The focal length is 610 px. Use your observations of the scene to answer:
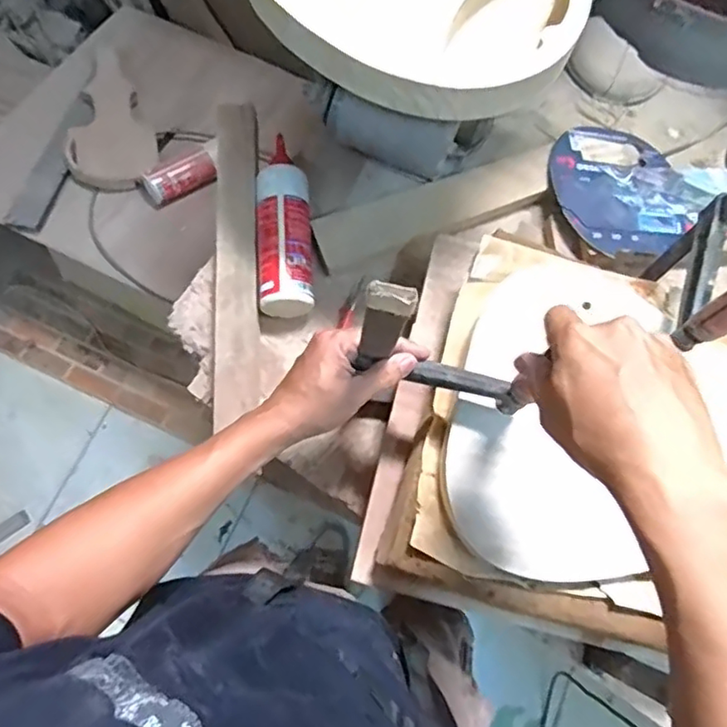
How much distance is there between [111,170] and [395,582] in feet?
3.327

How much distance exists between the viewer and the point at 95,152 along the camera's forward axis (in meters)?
1.223

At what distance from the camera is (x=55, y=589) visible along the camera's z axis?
0.393 m

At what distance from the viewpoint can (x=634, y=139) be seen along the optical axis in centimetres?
84.4

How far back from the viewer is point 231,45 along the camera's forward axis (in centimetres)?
141.9

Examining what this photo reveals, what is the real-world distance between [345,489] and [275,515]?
0.718m

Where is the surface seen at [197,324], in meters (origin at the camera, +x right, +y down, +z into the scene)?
(-0.210, -0.050, 0.768)

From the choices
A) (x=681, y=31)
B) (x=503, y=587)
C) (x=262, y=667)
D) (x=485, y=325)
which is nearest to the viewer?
(x=262, y=667)

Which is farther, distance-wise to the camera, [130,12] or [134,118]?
[130,12]

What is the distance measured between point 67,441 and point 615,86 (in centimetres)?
133.9

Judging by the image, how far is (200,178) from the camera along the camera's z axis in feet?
3.975

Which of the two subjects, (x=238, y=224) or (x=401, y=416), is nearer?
(x=401, y=416)

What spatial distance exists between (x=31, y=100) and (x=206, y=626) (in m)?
1.316

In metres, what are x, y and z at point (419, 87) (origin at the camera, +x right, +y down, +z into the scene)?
(0.047, -0.229, 0.505)

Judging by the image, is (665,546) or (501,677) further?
(501,677)

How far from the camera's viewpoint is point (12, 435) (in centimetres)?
143.2

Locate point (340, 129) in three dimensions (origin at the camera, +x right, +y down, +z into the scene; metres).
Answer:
(-0.021, -0.219, 0.569)

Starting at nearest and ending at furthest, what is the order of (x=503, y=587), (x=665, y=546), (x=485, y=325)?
(x=665, y=546) → (x=503, y=587) → (x=485, y=325)

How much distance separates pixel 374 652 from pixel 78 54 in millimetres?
1437

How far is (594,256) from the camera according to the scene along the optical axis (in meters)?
0.749

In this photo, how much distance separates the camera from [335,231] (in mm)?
775

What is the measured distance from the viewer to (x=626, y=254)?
0.751 m

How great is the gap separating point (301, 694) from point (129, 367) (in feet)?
4.233
